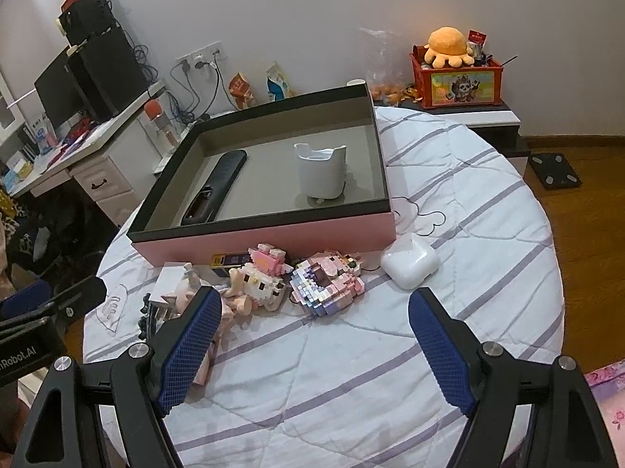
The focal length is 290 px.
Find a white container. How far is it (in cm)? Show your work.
Pixel: (320, 167)
Edges: (298, 171), (346, 171)
Size in pixels = 346 − 298 = 48 px
Actual size ≈ 4.9 cm
Distance from the camera = focal length × actual size ÷ size in pixels = 290 × 4.9 ÷ 48 = 29.6 cm
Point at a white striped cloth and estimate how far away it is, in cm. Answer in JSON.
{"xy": [328, 409], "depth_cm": 17.1}
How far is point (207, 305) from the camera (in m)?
0.101
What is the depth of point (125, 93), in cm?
100.1
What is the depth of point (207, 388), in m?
0.201
